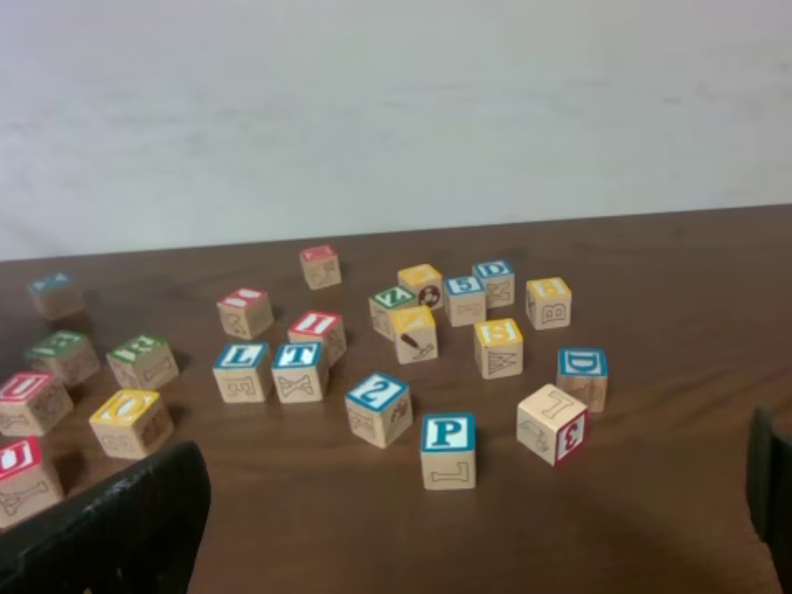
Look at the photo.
Is the pale wooden cube at (x=28, y=405) left or right of the robot hand?
left
Ignoring left-right and up-down, how far ahead of the fingers along the gripper's pointing direction is the red-faced cube at (x=319, y=327)?
279 mm
Does the red-faced cube at (x=319, y=327) appear on the left or right relative to the tool tip?
left
What's the approach-axis offset to the pale wooden cube at (x=28, y=405) from the fingertips?
204 mm
